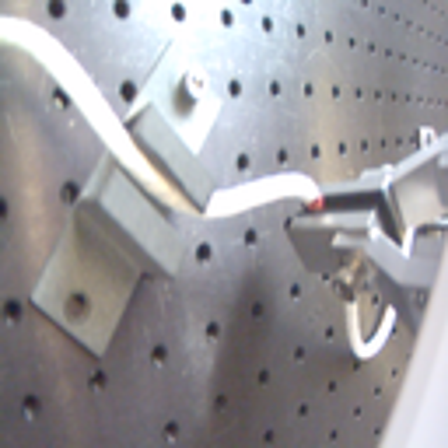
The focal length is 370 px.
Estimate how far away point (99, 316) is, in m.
0.12
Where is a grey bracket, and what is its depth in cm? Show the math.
Location: (68, 288)
Endpoints: (50, 313), (149, 205)
Apparent span = sqrt((149 - 50)**2 + (313 - 205)**2) = 147 px
Actual span ~ 4.3 cm
Distance from the camera = focal length * actual span / apparent span = 370 * 4.3 / 147 = 10.8 cm
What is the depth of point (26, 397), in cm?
10.6
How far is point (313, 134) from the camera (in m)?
0.18
